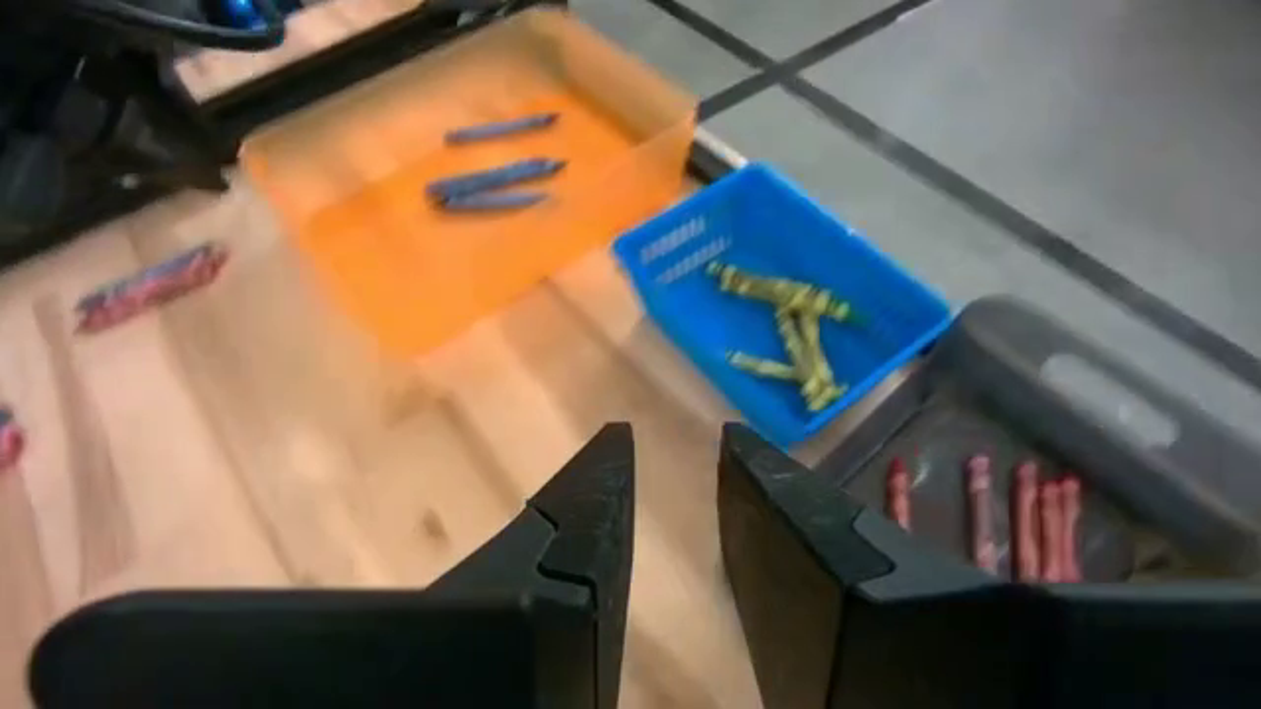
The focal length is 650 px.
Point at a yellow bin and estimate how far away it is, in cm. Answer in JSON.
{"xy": [335, 174], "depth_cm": 47.0}
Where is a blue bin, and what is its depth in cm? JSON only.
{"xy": [751, 223], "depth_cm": 41.2}
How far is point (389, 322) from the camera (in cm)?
41.0
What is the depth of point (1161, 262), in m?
1.441
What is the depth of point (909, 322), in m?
0.343
